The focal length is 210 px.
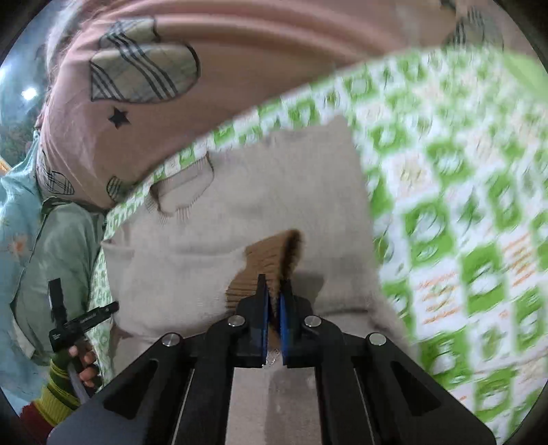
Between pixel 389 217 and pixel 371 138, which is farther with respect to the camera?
pixel 371 138

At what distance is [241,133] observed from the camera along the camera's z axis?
0.955 ft

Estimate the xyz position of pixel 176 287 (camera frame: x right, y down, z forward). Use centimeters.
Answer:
(-12.0, 7.8, 23.7)

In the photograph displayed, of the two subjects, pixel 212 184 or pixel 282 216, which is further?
pixel 212 184

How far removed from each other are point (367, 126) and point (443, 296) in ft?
0.58

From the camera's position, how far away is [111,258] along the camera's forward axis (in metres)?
0.33

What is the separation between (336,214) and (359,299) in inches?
2.63

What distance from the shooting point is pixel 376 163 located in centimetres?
16.5

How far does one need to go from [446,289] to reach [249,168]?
9.41 inches

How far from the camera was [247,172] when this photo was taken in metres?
0.25

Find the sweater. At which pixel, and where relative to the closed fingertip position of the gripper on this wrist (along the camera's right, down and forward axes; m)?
(260, 192), offset (-0.013, -0.072, 0.092)

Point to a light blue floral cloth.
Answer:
(14, 219)

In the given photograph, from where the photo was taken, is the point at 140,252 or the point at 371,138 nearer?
the point at 371,138

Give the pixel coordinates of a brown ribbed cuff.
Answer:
(271, 253)

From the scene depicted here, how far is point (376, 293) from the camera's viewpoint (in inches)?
4.95

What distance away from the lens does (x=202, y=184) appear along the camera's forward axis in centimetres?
29.5

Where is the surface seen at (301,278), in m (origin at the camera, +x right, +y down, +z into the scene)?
(0.023, 0.040, 0.158)

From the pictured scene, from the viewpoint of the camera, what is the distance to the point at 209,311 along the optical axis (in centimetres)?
20.1

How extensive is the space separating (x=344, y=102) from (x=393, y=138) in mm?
91

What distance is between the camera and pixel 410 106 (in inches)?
6.51
